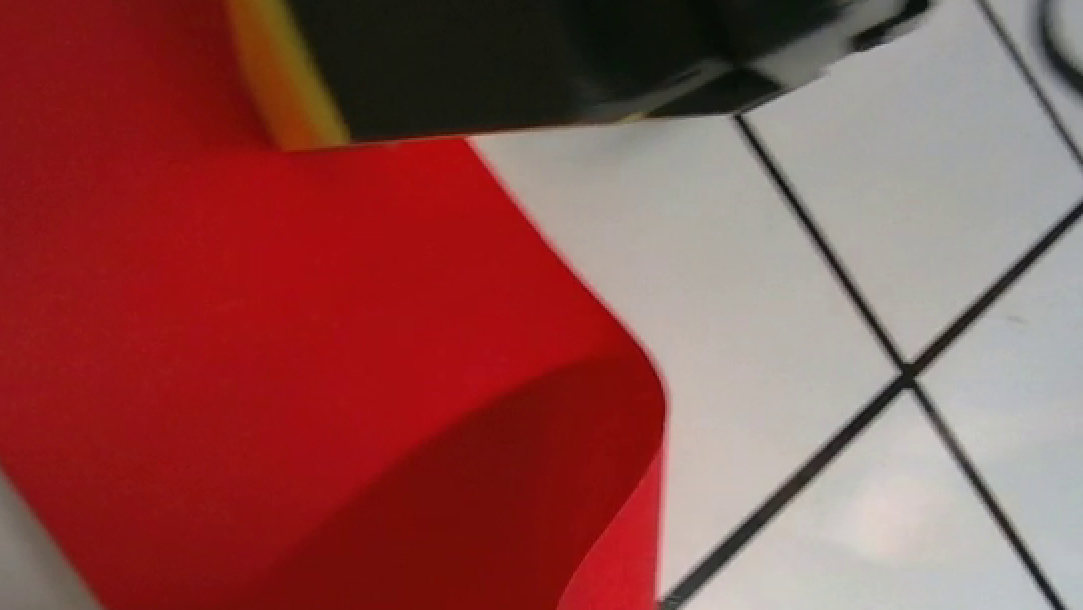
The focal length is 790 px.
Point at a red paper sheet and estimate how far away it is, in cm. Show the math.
Position in the image: (322, 421)
Endpoints: (26, 498), (476, 160)
Span in the image = √((476 - 26)² + (498 - 160)²) = 563 px
Actual span ≈ 9.4 cm
Depth = focal length · actual span / span in the image = 790 · 9.4 / 563 = 13.2 cm
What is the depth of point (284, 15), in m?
0.099
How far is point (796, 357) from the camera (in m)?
0.170
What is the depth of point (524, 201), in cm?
15.2
